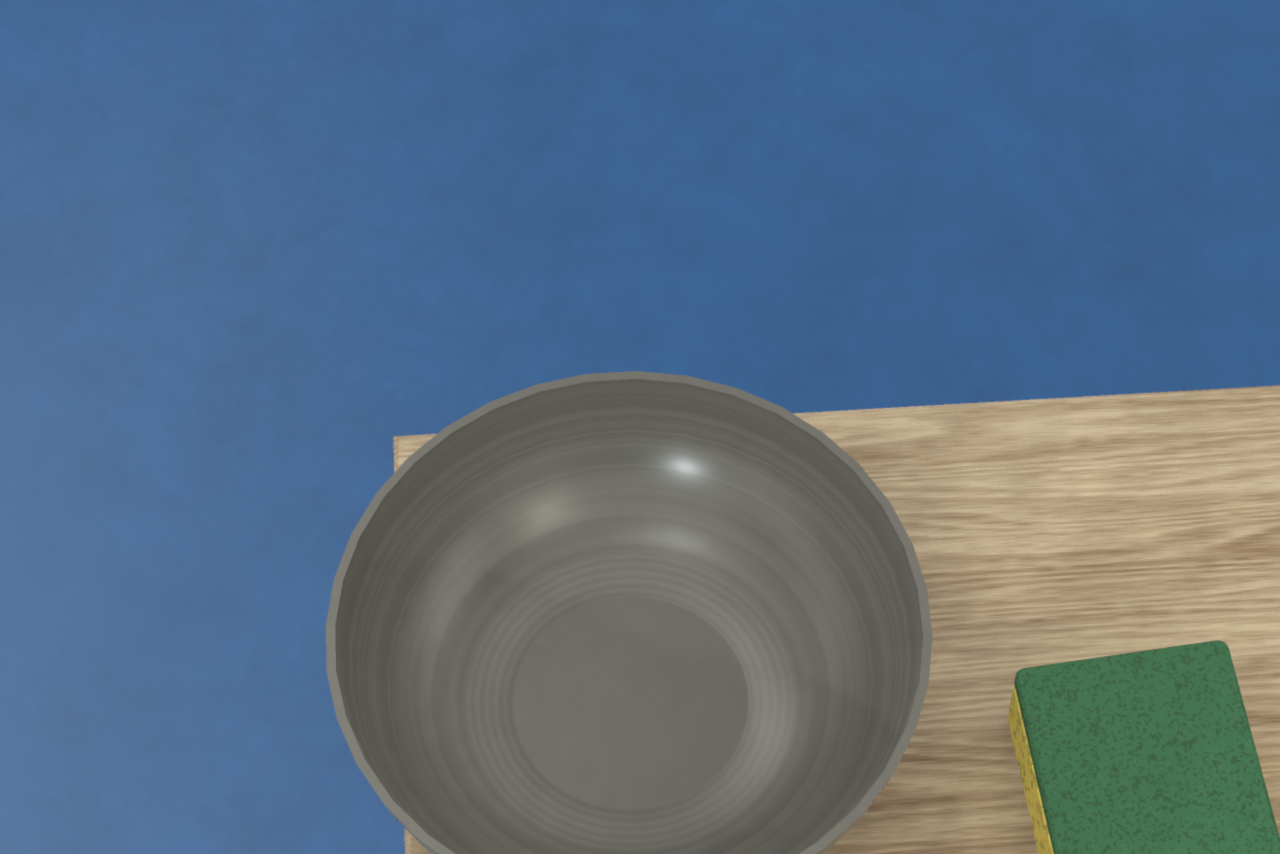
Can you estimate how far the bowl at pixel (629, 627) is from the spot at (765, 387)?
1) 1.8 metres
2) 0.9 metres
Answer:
2)
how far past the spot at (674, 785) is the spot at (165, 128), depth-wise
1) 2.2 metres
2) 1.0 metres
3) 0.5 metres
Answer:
2)
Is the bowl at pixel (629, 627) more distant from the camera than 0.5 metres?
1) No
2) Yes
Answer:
2)
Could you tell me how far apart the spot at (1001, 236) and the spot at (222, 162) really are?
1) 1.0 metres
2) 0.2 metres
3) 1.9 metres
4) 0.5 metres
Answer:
4)
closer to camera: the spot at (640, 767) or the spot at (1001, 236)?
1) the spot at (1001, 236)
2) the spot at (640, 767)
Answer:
2)
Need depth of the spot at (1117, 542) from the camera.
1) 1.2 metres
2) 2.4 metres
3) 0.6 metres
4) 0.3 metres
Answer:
1)
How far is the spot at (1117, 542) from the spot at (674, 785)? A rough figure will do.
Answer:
0.2 metres.
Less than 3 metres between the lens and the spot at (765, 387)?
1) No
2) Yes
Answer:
2)
